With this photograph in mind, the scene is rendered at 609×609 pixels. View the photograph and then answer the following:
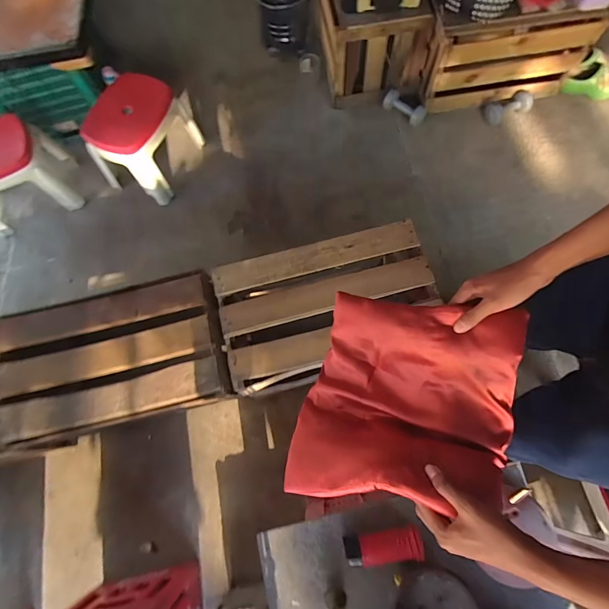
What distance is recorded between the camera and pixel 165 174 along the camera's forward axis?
144.2 centimetres

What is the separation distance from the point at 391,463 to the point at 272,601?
540 millimetres

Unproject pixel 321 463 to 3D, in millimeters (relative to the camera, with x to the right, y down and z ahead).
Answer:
(26, 238, 534)

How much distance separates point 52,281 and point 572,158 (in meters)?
2.28

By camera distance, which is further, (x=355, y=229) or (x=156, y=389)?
(x=355, y=229)

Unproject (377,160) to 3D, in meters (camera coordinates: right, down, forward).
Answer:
(0.315, -0.619, 1.535)

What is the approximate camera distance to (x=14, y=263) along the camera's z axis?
4.785 feet

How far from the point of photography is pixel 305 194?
1.51 metres

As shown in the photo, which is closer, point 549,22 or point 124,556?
point 124,556

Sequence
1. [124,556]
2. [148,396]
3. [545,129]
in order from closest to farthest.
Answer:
[148,396] → [124,556] → [545,129]

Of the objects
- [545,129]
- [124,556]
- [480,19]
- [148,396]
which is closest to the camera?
[148,396]

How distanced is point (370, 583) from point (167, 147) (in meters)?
1.55

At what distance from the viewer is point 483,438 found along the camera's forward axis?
0.49 meters

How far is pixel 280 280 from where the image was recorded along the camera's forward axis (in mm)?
999

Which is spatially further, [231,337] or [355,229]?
[355,229]

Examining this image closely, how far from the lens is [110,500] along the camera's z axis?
1183mm

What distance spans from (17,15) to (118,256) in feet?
3.10

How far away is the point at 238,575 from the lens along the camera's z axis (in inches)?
42.52

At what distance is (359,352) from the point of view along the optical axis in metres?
0.63

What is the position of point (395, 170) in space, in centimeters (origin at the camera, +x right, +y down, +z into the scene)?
(39.3, -57.7, 153.8)

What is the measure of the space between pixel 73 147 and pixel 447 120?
1647 mm

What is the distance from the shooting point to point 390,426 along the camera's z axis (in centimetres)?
54.2

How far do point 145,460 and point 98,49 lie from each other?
1.78m
